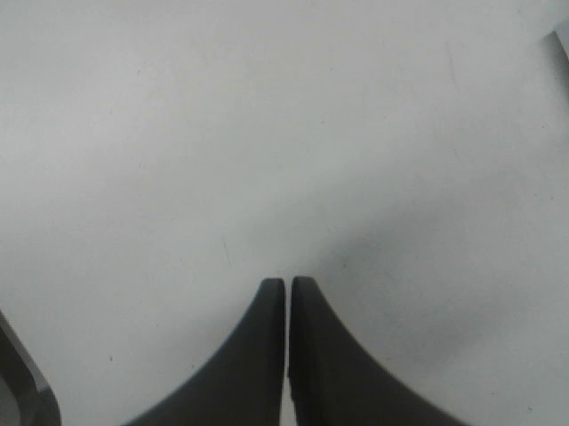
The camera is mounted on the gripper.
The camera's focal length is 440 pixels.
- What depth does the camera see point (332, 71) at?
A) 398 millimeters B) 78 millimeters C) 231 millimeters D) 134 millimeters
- C
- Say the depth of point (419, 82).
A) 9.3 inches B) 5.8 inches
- A
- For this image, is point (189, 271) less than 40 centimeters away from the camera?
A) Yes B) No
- A
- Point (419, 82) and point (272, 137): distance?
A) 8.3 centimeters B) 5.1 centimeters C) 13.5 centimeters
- A
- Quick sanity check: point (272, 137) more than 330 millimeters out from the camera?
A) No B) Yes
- A
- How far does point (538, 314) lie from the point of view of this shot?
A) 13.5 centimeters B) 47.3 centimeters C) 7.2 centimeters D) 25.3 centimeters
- D
